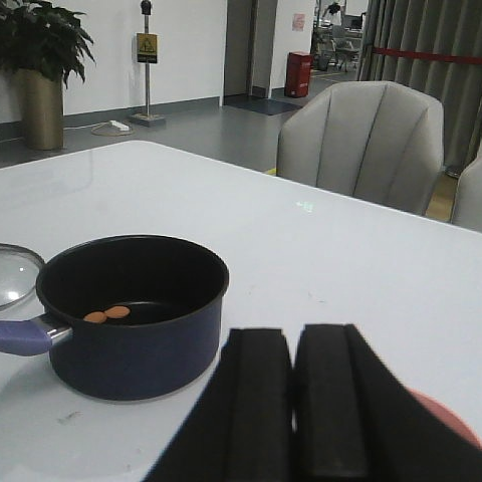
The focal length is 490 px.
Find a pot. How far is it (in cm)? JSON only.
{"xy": [140, 355], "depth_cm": 40.8}
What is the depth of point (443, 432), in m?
0.08
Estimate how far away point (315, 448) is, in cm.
8.7
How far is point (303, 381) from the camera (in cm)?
10.7
